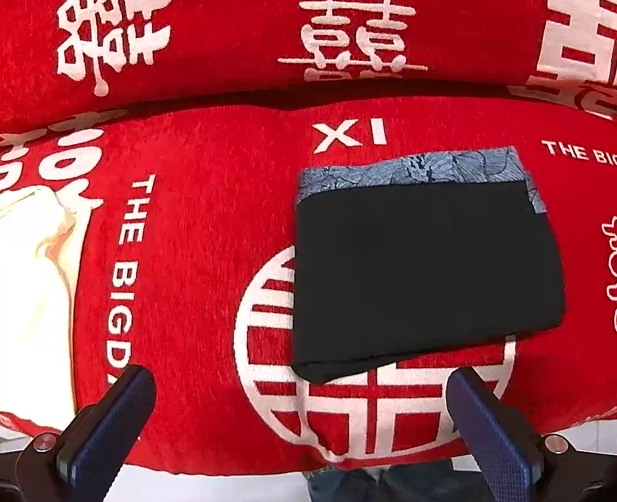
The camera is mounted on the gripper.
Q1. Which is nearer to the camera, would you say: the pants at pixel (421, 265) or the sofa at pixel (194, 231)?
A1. the pants

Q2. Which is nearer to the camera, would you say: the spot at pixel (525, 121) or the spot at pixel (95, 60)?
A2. the spot at pixel (95, 60)

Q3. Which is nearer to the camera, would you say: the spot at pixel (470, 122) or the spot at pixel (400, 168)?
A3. the spot at pixel (400, 168)

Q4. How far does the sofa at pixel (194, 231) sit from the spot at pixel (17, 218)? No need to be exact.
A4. 12 in

